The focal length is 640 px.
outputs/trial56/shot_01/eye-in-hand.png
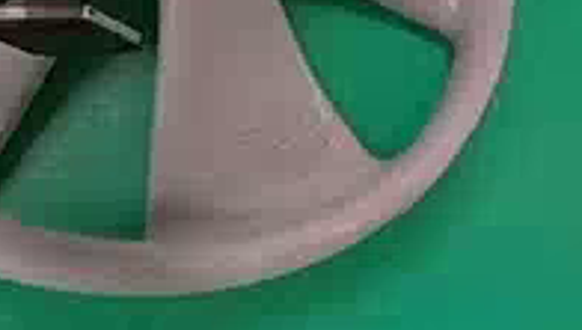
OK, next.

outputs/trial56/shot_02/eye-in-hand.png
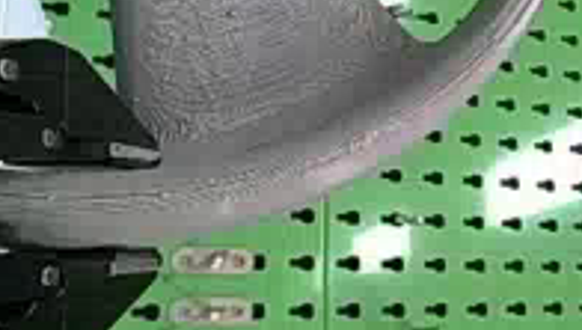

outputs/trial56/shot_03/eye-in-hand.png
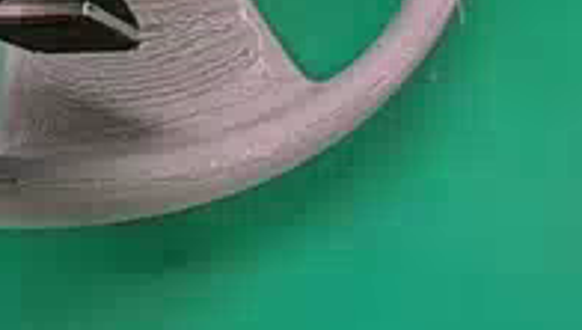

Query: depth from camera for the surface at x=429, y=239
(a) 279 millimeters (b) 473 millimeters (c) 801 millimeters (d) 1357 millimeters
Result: (a)
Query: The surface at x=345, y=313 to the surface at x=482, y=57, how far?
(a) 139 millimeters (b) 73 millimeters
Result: (a)
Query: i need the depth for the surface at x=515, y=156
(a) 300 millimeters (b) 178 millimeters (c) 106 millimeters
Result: (a)
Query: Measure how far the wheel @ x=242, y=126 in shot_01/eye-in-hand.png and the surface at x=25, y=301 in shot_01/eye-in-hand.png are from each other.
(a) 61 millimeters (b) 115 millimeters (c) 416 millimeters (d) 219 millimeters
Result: (b)
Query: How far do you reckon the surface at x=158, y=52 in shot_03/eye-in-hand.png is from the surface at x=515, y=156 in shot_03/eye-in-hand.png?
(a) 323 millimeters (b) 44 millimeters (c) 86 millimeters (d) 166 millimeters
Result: (d)
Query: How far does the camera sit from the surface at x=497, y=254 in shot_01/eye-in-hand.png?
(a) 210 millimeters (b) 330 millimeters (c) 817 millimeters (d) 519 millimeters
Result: (b)
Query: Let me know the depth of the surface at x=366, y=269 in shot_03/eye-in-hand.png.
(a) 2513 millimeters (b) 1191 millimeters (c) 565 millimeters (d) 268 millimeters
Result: (d)
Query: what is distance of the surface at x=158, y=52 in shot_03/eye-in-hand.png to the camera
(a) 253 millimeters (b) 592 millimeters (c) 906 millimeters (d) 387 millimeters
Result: (a)
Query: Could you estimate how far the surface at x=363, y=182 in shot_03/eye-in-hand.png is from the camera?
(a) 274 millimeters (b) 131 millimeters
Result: (a)
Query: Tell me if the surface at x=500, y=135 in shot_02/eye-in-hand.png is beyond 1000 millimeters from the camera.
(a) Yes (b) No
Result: (b)
